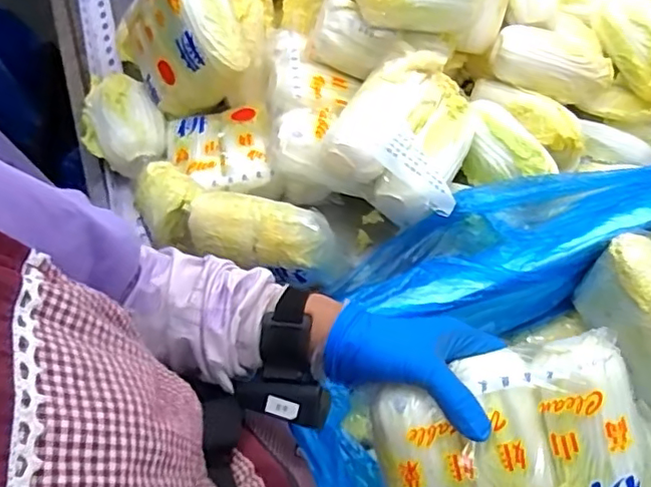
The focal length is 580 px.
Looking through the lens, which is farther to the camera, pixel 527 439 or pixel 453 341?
pixel 453 341

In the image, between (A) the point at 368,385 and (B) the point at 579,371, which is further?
(A) the point at 368,385

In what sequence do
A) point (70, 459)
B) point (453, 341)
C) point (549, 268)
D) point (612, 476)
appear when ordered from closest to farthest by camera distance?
point (70, 459)
point (612, 476)
point (453, 341)
point (549, 268)

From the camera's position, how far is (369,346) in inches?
15.83

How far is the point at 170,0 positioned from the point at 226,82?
0.10 meters

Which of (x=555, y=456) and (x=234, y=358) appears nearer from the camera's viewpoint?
(x=555, y=456)

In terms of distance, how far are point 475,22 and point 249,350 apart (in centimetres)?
43.6

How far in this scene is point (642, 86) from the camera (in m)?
0.68

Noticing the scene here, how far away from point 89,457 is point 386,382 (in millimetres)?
233

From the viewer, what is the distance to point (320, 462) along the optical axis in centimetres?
50.8

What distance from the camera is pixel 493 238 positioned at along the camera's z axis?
22.53 inches

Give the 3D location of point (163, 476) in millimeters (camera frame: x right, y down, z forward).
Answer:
(-63, 93, 236)

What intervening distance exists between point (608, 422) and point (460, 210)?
0.28m

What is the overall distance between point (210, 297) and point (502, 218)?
0.31 m

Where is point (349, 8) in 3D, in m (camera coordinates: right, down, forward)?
(0.030, -0.248, 0.627)

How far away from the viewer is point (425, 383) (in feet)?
1.25

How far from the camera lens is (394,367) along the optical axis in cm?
39.1

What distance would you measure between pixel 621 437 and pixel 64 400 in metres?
0.32

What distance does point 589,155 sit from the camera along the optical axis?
2.272 ft

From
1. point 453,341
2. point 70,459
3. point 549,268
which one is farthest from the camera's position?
point 549,268

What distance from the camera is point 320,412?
0.42m

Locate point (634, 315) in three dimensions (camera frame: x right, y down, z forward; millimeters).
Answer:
(306, 72, 533)

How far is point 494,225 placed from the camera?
1.888 ft
